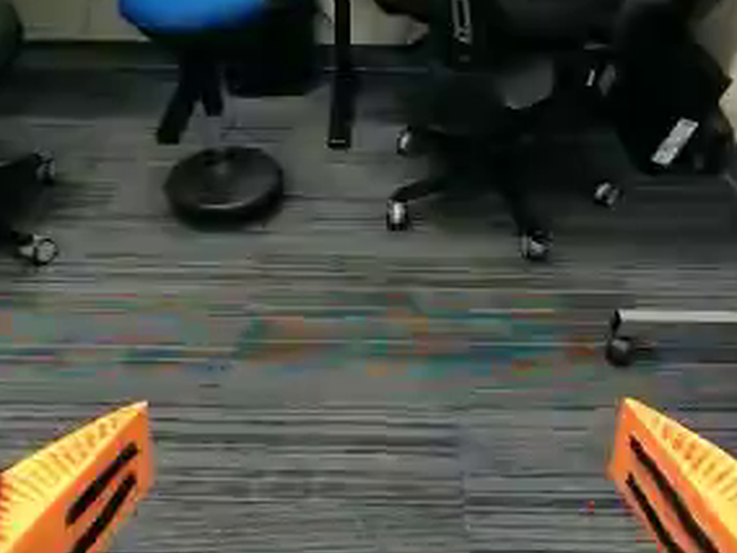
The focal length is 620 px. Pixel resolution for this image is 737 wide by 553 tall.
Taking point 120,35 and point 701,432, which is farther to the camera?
point 120,35

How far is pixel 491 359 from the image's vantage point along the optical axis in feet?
4.373

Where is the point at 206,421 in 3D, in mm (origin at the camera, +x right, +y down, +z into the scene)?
(-317, 283, 1202)

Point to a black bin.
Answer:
(273, 32)

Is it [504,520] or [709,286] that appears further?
[709,286]

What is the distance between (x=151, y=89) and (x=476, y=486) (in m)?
1.920

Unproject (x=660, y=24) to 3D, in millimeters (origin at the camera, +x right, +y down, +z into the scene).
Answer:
(996, -862, 2107)

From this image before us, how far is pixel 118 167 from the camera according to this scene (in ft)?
6.248

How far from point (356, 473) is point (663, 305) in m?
0.852

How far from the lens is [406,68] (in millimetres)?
2441

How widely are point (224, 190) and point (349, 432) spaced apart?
800mm

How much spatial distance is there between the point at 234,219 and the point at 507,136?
84.8cm

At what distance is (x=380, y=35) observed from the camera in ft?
7.791

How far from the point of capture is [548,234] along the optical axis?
5.197ft

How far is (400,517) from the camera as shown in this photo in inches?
41.73

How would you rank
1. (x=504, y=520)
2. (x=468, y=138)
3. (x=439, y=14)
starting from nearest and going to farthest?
1. (x=504, y=520)
2. (x=439, y=14)
3. (x=468, y=138)

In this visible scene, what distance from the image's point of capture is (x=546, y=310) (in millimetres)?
1451

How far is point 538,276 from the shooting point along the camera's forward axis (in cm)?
154.4
